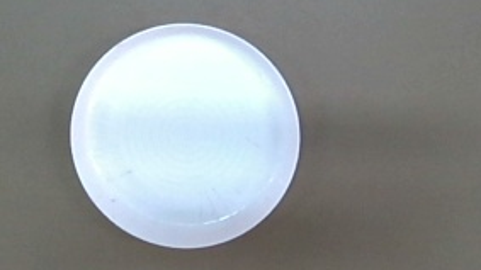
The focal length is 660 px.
Input: camera to the pink plate located at (186, 136) distance pls
Use centimeters.
Output: 54.9 centimeters
Input: Could you tell me whether the pink plate located at (186, 136) would fit into a gap 8 centimeters wide? (Y/N)
Output: N
